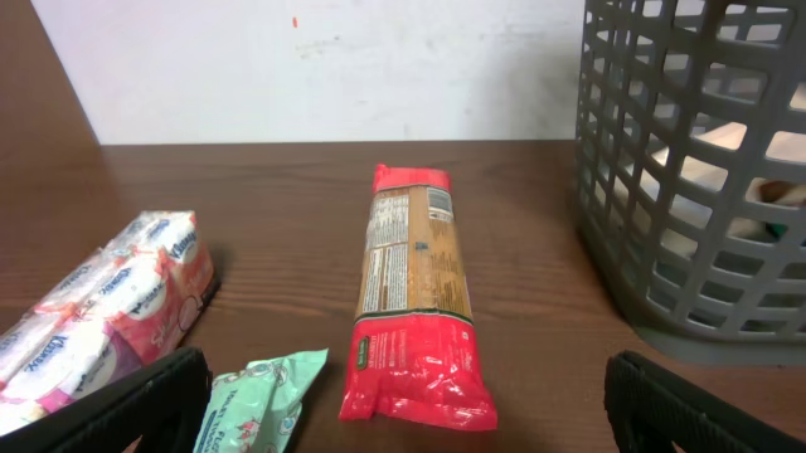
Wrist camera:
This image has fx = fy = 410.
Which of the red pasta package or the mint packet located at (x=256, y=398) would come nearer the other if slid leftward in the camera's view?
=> The red pasta package.
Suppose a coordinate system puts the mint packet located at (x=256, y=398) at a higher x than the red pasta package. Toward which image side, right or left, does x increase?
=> Left.
